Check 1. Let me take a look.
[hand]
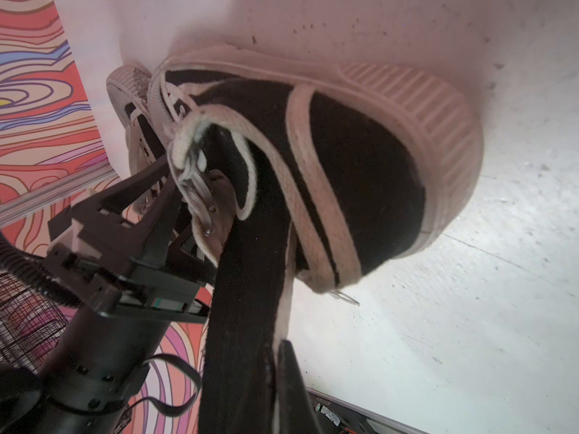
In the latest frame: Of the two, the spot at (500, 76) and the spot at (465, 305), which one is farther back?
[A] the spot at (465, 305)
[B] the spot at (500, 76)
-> [A] the spot at (465, 305)
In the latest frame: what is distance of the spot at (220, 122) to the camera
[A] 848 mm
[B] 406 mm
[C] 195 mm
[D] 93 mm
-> [D] 93 mm
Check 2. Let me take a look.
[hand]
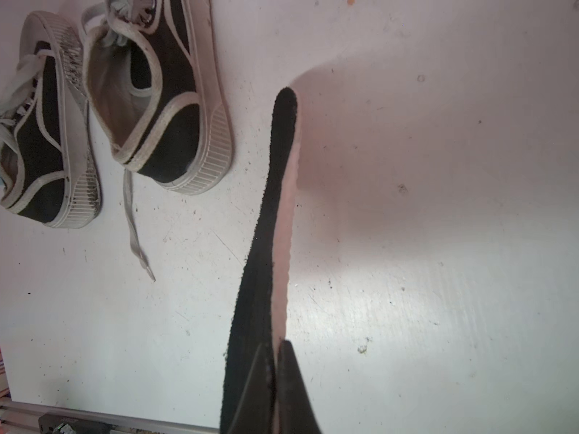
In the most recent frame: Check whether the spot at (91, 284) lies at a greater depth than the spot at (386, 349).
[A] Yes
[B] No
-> [A] Yes
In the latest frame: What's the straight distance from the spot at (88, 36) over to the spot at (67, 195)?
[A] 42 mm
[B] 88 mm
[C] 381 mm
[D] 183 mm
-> [D] 183 mm
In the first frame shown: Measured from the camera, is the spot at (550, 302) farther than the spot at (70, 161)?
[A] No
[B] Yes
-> [A] No
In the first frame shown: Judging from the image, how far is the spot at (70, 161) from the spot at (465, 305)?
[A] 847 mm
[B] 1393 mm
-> [A] 847 mm
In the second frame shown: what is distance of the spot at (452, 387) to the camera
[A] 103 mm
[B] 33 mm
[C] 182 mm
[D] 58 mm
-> [C] 182 mm
